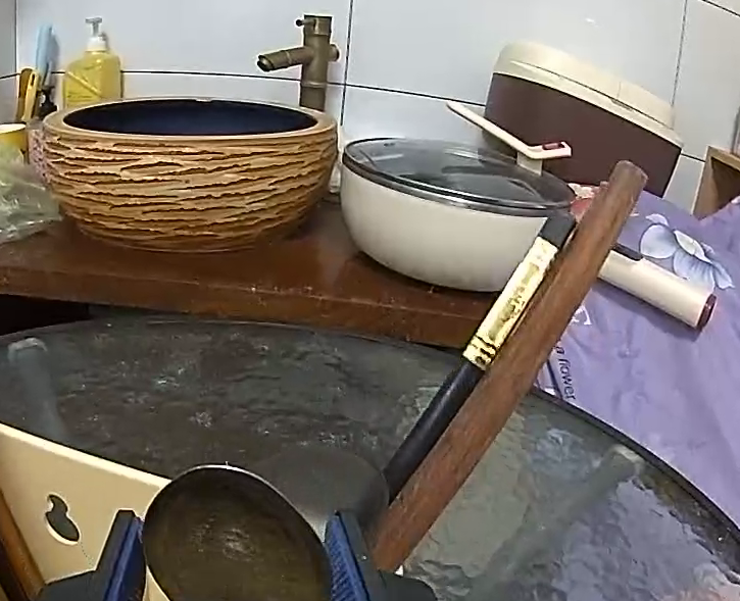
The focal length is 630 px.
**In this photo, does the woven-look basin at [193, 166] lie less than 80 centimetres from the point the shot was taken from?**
Yes.

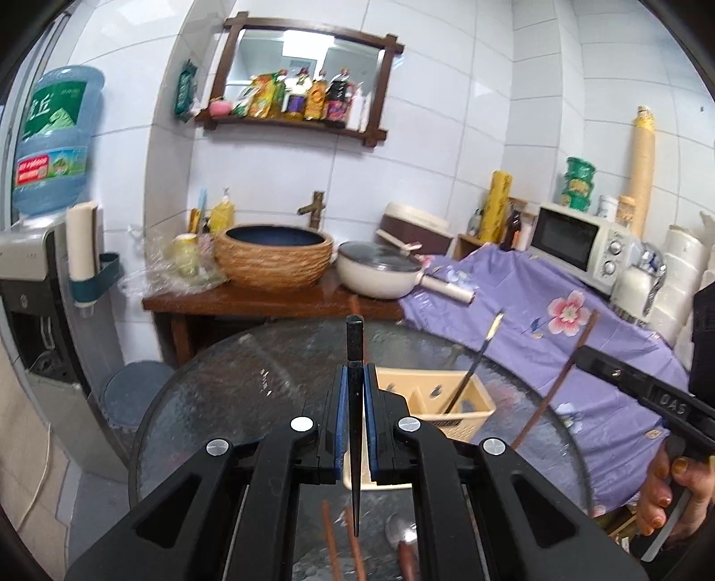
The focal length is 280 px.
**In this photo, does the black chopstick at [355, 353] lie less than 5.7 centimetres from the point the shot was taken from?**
No.

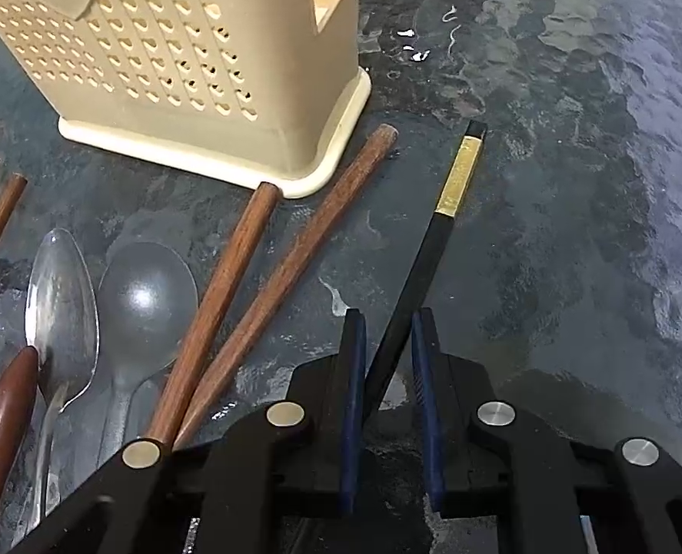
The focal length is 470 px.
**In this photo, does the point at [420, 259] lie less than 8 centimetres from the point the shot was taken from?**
No.

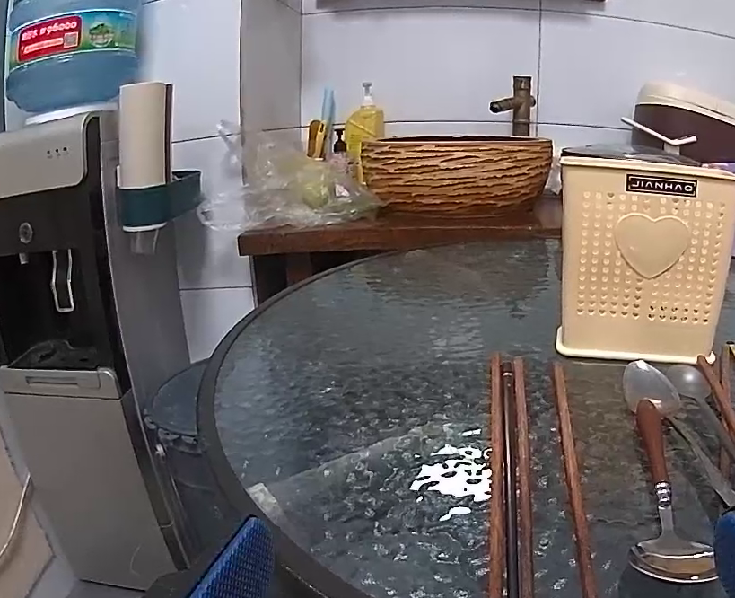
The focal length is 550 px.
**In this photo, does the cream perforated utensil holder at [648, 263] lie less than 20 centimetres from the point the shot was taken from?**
No.

